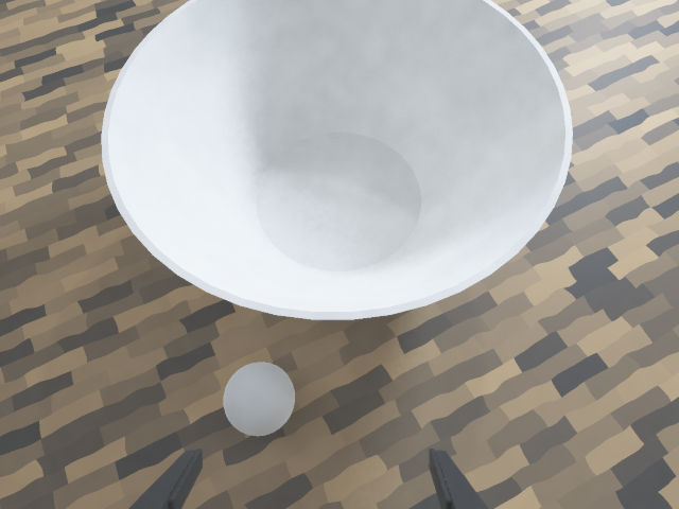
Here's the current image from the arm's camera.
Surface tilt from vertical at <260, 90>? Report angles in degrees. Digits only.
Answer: 35
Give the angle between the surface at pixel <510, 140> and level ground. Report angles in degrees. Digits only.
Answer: 58
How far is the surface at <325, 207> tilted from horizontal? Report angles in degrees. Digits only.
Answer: 0
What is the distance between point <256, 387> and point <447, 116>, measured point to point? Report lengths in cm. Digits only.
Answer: 22
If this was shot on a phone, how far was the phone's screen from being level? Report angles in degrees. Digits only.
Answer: 26
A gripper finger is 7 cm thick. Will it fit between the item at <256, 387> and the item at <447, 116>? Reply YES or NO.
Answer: NO
